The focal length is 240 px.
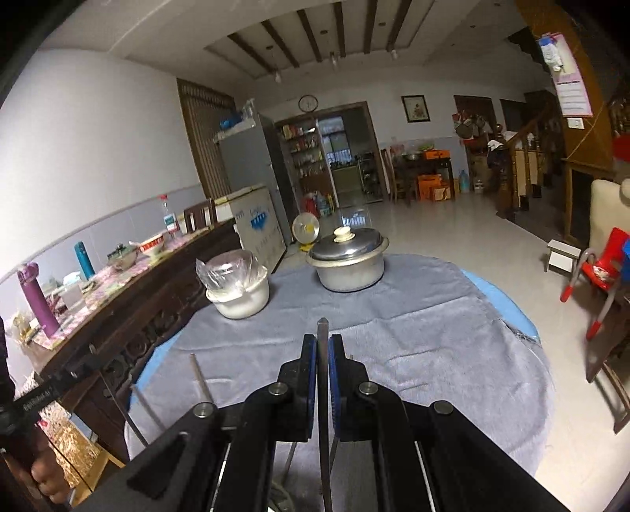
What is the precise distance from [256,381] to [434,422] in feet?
1.31

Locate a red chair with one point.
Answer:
(598, 271)

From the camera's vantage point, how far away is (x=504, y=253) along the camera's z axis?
1667mm

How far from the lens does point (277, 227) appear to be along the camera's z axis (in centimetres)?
273.5

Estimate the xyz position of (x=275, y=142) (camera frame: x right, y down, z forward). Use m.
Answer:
(-0.608, -1.852, 2.917)

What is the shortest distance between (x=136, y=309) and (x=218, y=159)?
9.251 ft

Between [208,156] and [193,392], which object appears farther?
[208,156]

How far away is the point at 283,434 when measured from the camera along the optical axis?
6.8cm

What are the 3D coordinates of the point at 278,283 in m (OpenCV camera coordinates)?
(-0.127, 0.019, 0.751)

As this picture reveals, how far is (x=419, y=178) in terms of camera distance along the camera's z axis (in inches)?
146.53

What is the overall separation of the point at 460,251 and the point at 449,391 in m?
1.99

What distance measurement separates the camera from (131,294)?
48.5 cm

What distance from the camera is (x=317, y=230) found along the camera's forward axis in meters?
2.83

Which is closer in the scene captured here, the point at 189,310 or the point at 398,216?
the point at 189,310

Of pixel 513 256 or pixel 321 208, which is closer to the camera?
pixel 513 256

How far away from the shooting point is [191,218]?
4.893 ft

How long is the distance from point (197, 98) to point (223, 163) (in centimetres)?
102.2

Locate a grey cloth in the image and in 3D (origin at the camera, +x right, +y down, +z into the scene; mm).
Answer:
(414, 327), at (180, 94, 429)

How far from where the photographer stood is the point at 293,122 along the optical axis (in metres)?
3.95
